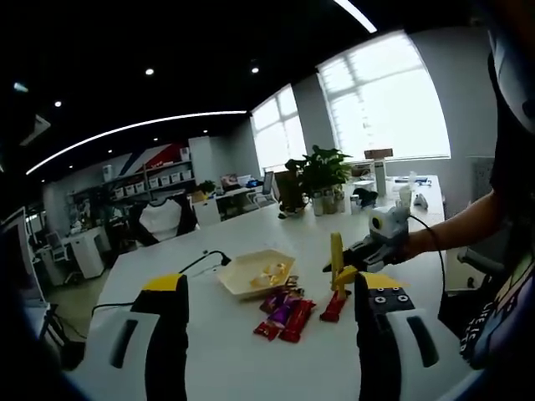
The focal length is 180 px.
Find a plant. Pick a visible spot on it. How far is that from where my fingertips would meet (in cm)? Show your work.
Where the fingertips would meet: at (268, 266), depth ≈ 12.4 cm
Plant: at (322, 170), depth ≈ 89.3 cm
Ahead = object depth − fingertip depth = 89.3 − 12.4 = 76.9 cm
Right of the fingertips ≈ 26.5 cm
Down from the fingertips ≈ -19.6 cm
Straight-line distance = √(ahead² + right² + down²) = √(76.9² + 26.5² + (-19.6)²) = 83.7 cm
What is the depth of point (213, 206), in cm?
276.4
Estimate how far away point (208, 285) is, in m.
0.43
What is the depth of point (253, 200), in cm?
307.1
